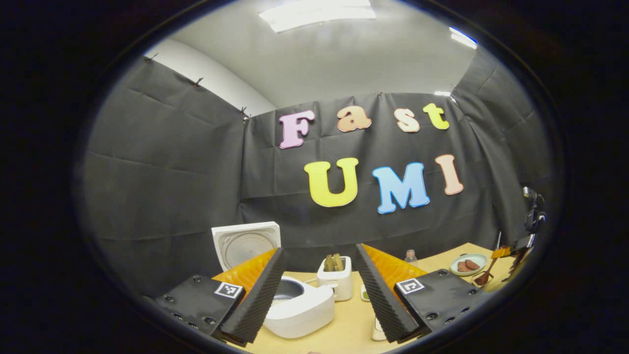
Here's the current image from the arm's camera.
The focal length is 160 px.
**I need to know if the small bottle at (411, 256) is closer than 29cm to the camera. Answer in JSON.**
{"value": false}

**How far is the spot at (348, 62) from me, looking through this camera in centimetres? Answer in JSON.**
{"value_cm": 172.8}

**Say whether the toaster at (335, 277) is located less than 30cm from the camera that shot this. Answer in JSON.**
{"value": false}

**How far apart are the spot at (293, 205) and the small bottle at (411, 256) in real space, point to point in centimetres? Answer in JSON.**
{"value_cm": 78.8}

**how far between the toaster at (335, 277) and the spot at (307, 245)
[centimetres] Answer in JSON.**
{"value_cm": 47.0}

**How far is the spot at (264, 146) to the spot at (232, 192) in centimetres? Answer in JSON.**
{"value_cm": 48.8}

